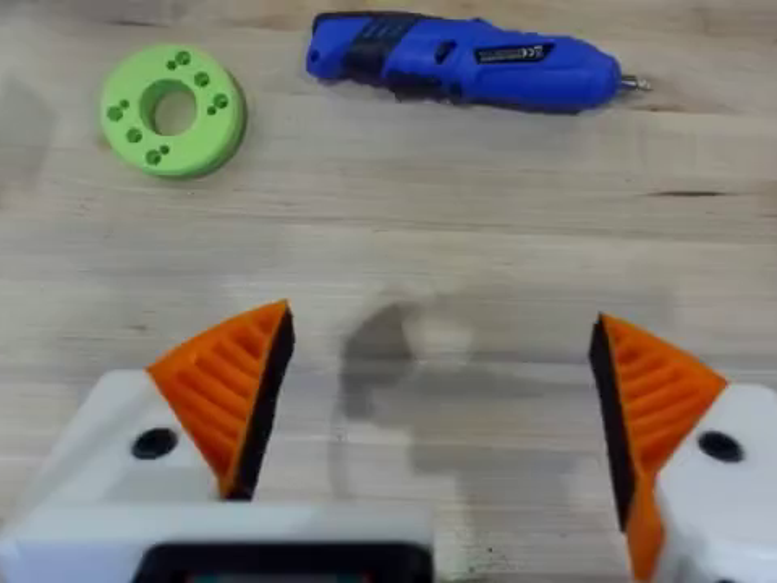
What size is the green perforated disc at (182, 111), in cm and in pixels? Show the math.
Actual size ≈ 9.3 cm
Opposite edges: (101, 111), (245, 111)
Size in the image = 245 - 101 = 144 px
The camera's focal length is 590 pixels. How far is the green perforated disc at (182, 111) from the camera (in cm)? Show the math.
Distance from the camera = focal length * actual size / size in the image = 590 * 9.3 / 144 = 38.1 cm
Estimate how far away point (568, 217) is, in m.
0.41
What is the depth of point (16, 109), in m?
0.41
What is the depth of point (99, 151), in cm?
40.8
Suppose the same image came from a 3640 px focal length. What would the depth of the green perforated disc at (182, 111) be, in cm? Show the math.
Distance from the camera = focal length * actual size / size in the image = 3640 * 9.3 / 144 = 235.1 cm
